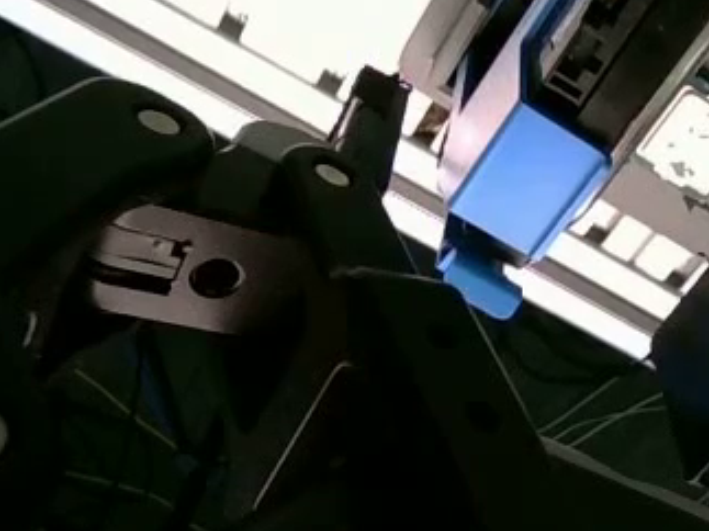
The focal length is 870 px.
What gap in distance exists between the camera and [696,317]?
14.3 centimetres

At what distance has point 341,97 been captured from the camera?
0.327 metres

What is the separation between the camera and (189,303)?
10.3cm

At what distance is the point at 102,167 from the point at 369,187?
3.4cm

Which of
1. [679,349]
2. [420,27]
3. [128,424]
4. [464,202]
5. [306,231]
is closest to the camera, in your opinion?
[306,231]

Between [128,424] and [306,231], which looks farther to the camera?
[128,424]

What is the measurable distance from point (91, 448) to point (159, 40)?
1347mm

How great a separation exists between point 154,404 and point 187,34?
1.218 meters

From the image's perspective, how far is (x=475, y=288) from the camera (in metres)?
0.168

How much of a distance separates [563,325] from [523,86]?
1.195 metres

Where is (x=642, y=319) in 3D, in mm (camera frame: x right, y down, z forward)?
(121, 23, 354)

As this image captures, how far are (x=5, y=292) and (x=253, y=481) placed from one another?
35 mm

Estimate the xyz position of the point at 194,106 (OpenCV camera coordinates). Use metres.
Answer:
(-0.059, -0.059, 0.337)

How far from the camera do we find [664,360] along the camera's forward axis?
0.149m

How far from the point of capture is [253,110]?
335mm

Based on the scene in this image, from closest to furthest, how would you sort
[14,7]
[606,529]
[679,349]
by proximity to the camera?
[606,529], [679,349], [14,7]

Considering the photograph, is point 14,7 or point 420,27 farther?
point 14,7

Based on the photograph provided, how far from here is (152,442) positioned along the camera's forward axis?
153.2cm

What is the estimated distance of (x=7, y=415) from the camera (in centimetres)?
6.5

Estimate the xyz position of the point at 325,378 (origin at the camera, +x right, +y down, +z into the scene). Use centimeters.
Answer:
(-0.3, 1.2, 9.2)

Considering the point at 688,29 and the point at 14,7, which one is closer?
the point at 688,29

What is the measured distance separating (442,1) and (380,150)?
189 mm

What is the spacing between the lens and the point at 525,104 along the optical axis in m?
0.154
